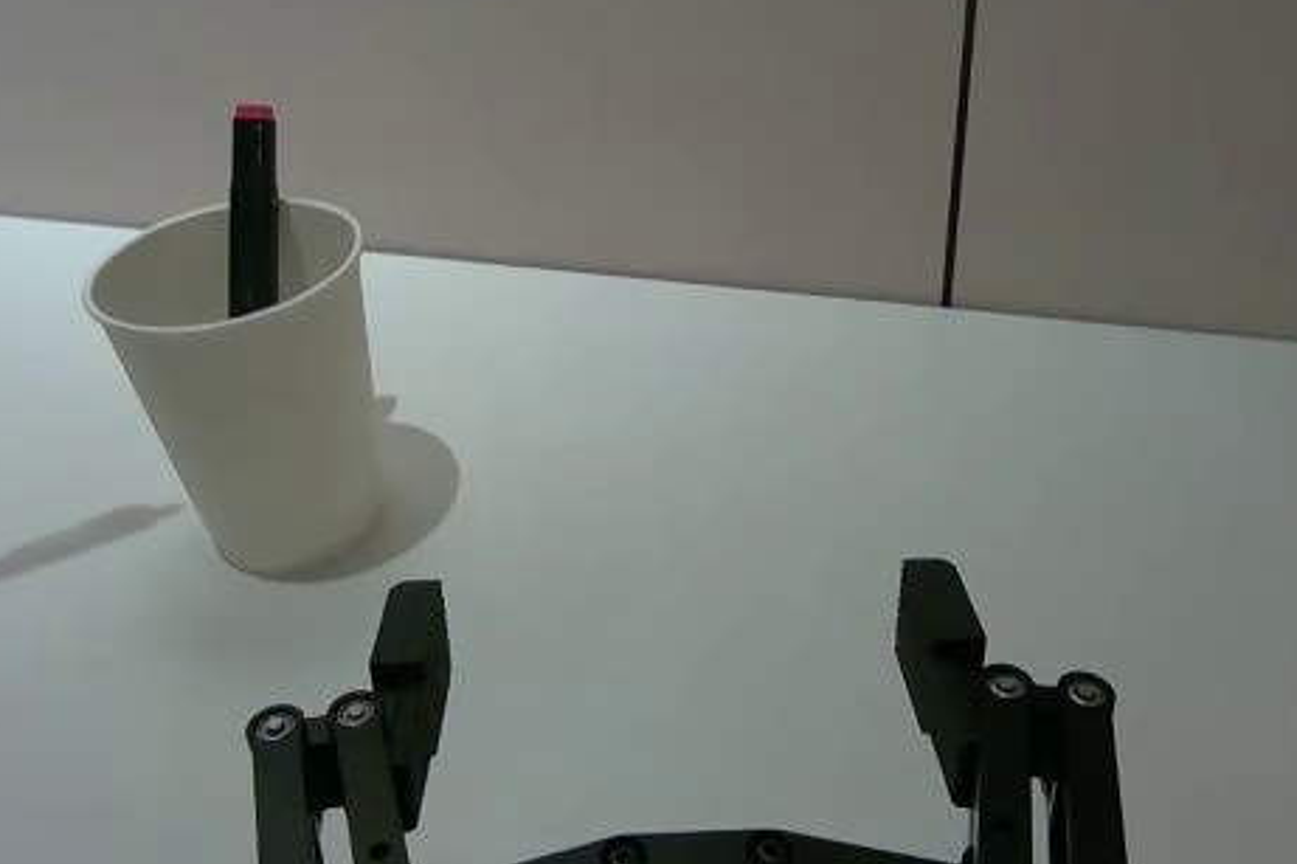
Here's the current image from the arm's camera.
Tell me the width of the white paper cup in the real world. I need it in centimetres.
7.3 centimetres
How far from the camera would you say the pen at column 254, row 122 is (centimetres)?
39.3 centimetres
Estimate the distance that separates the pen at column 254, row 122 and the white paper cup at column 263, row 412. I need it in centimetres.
10.7 centimetres
